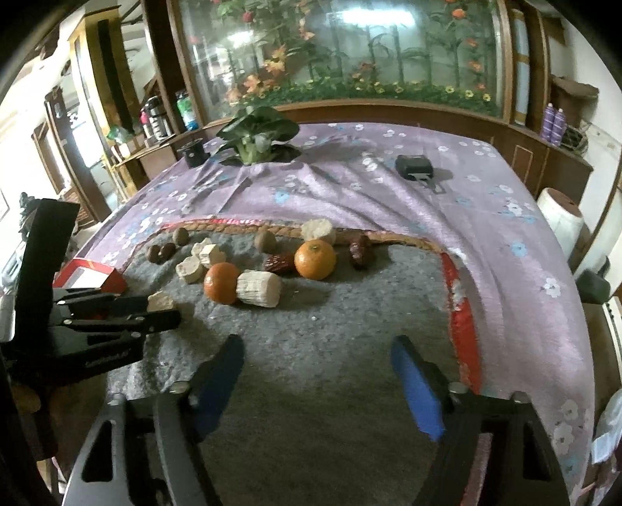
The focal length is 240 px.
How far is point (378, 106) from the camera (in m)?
0.937
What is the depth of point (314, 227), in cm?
21.3
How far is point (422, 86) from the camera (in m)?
0.831
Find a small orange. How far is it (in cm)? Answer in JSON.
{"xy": [316, 257], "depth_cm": 18.5}
